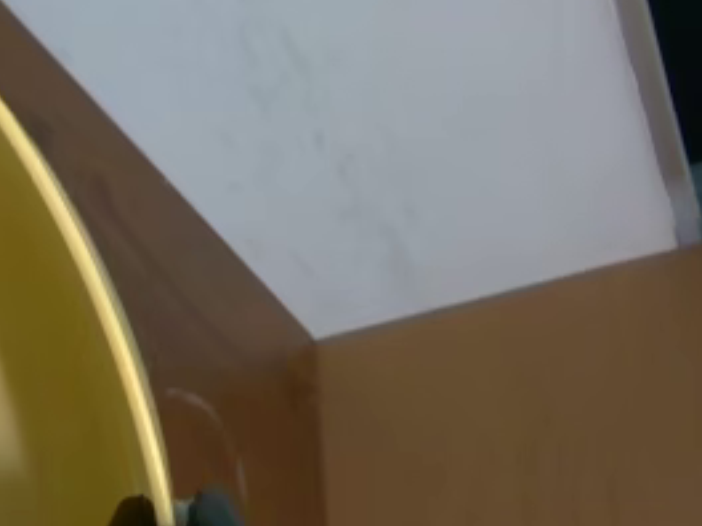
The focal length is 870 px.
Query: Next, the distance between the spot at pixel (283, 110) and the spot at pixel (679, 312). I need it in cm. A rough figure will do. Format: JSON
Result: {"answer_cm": 41}
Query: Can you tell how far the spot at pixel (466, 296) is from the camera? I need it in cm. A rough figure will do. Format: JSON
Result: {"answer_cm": 95}
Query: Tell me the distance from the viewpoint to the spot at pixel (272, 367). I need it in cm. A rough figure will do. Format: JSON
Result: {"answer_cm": 85}
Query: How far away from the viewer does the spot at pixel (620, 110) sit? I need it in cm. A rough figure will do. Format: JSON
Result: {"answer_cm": 75}
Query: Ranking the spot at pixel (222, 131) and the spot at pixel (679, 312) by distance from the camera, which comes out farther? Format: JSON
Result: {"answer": "spot at pixel (679, 312)"}
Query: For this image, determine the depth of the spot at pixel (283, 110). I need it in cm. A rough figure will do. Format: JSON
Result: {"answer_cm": 70}
